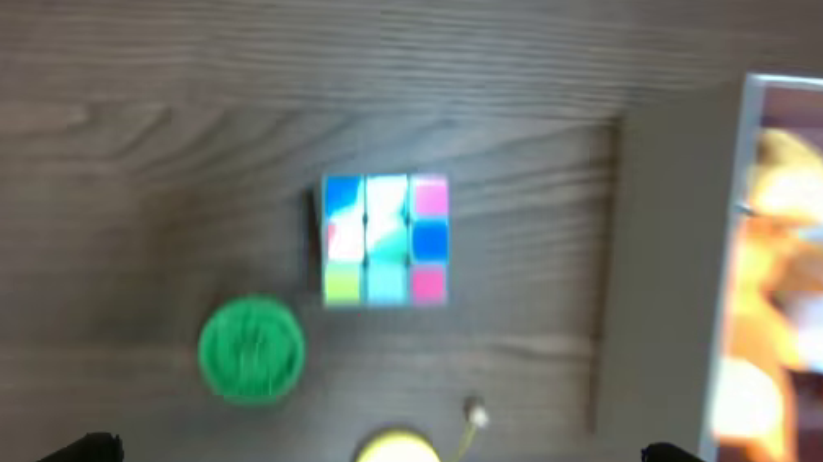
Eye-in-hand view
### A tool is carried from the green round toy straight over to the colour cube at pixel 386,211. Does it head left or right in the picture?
Right

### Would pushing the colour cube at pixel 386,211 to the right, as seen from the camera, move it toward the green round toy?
No

